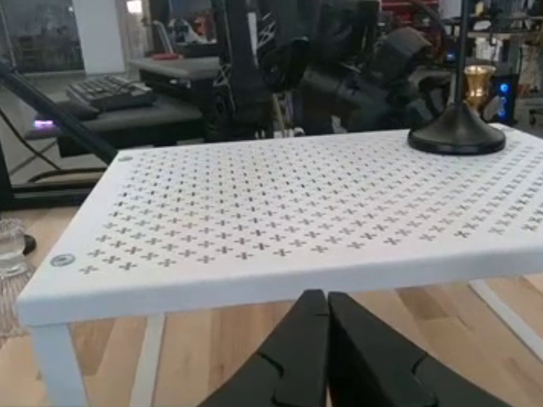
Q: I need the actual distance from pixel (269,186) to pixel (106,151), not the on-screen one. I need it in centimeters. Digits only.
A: 51.7
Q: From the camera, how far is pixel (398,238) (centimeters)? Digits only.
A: 22.1
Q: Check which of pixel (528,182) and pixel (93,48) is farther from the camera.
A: pixel (93,48)
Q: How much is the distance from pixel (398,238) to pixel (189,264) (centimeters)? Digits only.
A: 9.3
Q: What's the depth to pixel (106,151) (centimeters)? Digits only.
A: 74.6
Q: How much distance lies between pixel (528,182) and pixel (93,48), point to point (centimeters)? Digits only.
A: 336.7
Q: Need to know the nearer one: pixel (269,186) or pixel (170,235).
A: pixel (170,235)
